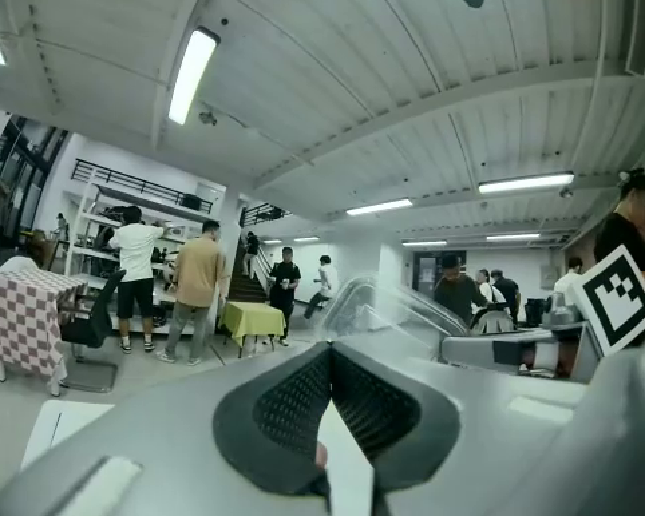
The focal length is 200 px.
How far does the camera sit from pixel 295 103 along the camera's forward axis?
6.056 ft

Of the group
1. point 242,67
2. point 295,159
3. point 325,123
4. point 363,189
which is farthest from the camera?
point 363,189

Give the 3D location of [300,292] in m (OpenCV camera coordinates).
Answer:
(-0.764, 1.178, 6.905)

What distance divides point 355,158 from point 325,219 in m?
2.504

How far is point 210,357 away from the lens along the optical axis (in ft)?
7.498

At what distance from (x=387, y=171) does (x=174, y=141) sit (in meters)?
3.487

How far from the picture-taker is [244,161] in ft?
10.299

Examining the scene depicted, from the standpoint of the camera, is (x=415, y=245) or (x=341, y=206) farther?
(x=415, y=245)

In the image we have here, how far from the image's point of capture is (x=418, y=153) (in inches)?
92.46

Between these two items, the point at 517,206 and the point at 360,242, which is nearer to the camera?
the point at 517,206

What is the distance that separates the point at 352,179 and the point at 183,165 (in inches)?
118.02

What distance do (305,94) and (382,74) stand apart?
2.596 feet

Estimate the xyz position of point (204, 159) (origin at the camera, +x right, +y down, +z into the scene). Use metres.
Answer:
(-2.153, -1.743, 3.136)

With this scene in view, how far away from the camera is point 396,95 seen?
61.40 inches

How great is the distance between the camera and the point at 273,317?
2803mm

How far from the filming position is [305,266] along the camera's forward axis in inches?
269.93

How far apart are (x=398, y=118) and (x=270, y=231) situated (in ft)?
18.451

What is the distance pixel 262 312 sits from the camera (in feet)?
8.848

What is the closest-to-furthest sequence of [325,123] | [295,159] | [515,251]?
[325,123], [295,159], [515,251]

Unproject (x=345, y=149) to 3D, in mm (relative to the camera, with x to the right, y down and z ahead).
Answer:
(279, -1346, 2276)

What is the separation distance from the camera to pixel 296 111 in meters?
1.967

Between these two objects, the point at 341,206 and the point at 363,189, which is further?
the point at 341,206

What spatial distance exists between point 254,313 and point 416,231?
484.5 cm
